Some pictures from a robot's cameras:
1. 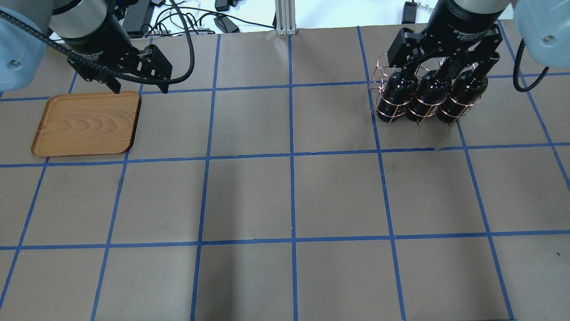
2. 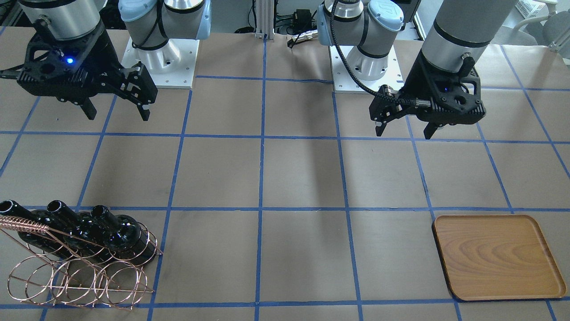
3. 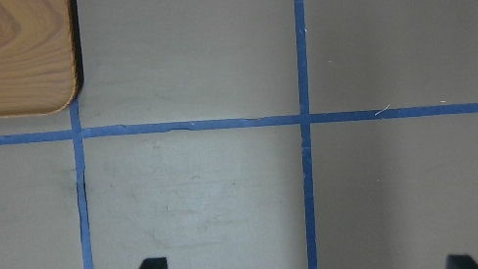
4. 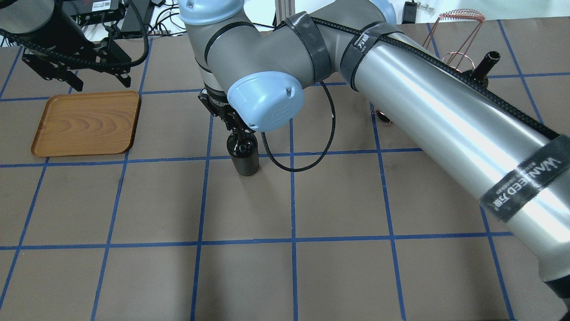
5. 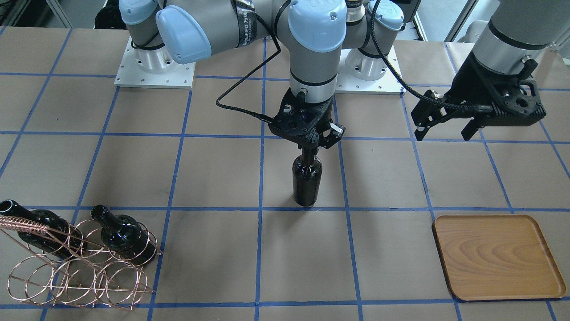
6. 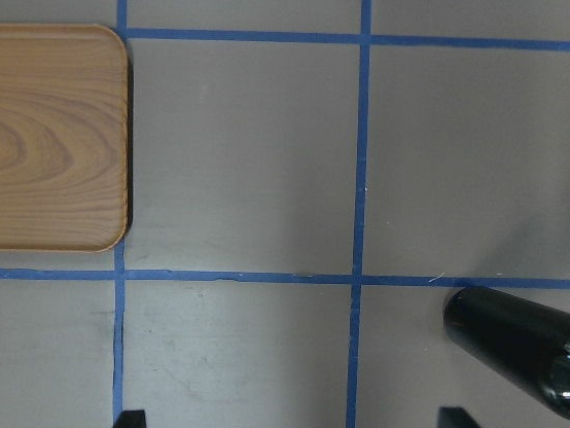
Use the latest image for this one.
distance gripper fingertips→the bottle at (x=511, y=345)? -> Around 272 mm to the bottle at (x=511, y=345).
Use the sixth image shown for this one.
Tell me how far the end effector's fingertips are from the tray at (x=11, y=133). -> My estimate: 436 mm.
